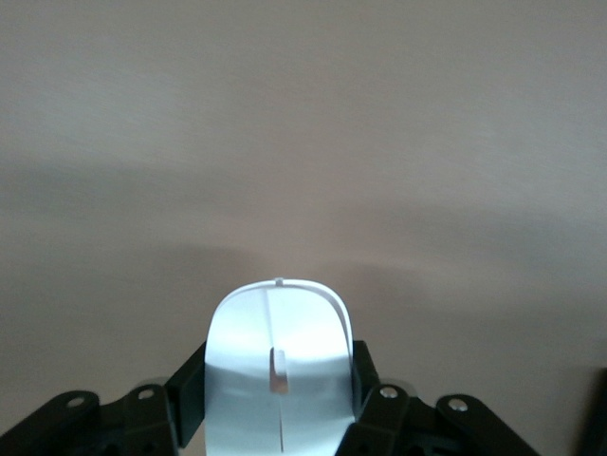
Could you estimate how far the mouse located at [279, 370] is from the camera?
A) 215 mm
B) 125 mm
B)
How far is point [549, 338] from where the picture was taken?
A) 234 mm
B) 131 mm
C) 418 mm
A)
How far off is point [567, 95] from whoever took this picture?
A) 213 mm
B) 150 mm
A)
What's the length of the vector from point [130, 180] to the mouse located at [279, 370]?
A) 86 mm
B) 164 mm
B)
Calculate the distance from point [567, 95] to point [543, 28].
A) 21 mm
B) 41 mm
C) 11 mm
B)
